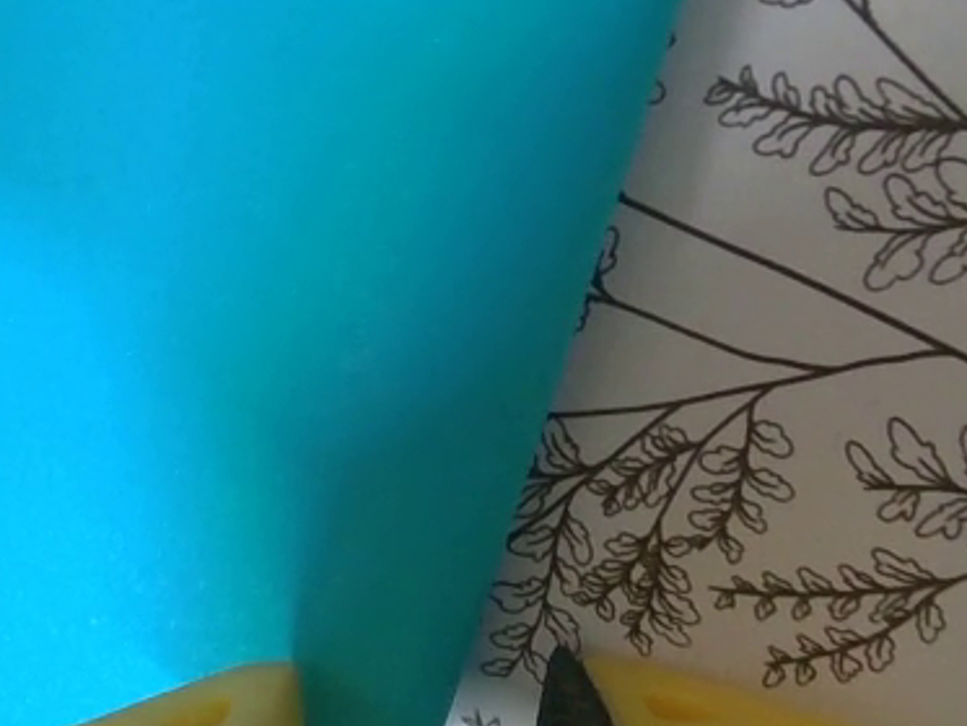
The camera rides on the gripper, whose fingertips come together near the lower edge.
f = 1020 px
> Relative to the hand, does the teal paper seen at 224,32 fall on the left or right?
left
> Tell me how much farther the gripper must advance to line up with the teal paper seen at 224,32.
roughly 1.9 cm
